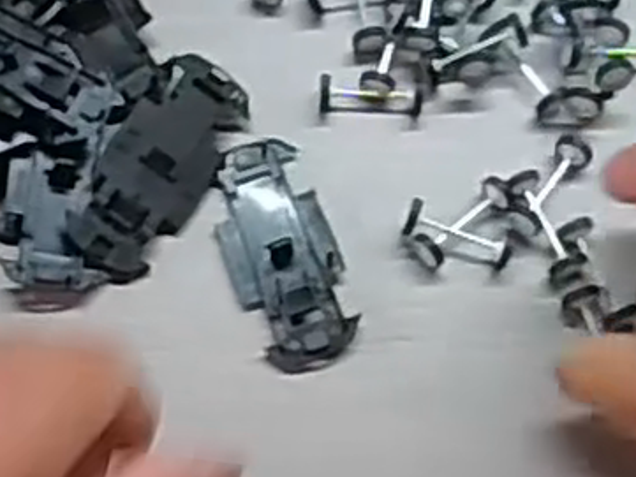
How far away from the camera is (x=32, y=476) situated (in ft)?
0.662

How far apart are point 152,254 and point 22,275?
0.037 metres

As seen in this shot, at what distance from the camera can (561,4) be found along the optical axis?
36.2 cm

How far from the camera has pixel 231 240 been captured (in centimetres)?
33.8

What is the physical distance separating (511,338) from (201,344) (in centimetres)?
8.4

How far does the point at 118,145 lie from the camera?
33.3 cm

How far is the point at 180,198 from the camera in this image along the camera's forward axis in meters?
0.338

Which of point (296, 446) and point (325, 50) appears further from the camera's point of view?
point (325, 50)

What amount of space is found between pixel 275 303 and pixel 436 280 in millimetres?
45

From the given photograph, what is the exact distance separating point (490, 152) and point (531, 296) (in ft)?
0.147

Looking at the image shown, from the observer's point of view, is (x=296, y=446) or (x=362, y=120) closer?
(x=296, y=446)

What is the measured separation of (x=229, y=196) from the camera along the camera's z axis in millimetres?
343

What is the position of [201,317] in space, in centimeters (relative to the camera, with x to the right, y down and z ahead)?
(-3.2, 2.2, 33.1)

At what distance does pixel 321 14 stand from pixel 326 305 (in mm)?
93

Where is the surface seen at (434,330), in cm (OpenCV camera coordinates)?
(3.2, 2.5, 33.4)

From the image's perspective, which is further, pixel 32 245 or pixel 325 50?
pixel 325 50

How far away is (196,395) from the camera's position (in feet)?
1.068

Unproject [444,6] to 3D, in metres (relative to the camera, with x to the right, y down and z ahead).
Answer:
(0.037, -0.069, 0.361)

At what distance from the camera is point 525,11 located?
36.6 cm

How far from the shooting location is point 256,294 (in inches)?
13.05
